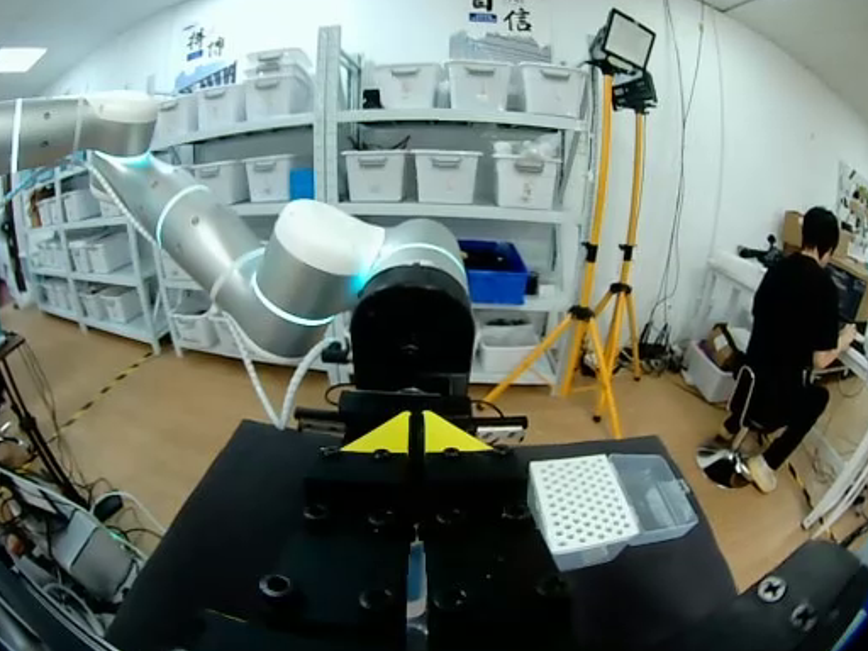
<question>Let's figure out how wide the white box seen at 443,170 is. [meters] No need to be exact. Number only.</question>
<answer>0.24</answer>
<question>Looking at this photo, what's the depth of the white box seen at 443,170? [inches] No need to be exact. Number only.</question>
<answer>57</answer>
